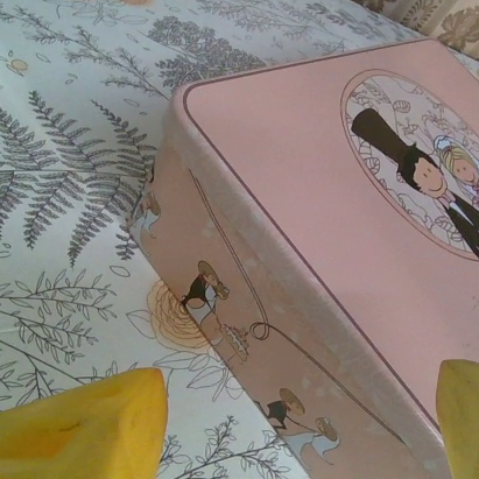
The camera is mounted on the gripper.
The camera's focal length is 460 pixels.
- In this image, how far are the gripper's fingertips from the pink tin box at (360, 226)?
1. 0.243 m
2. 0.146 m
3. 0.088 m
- 3
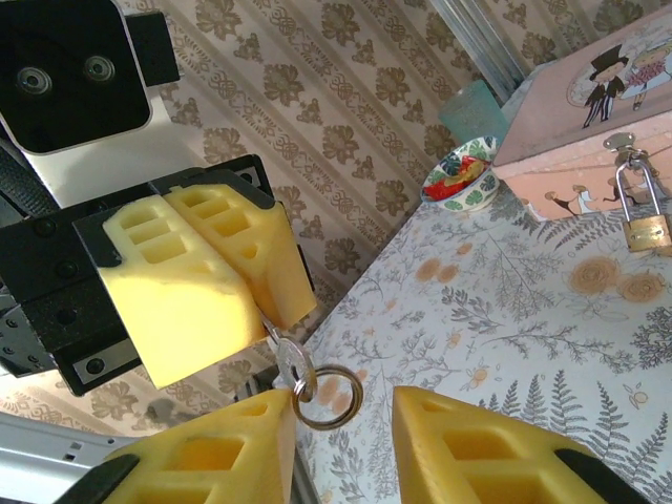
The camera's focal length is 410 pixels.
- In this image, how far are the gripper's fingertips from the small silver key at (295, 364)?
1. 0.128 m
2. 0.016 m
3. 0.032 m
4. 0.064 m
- 2
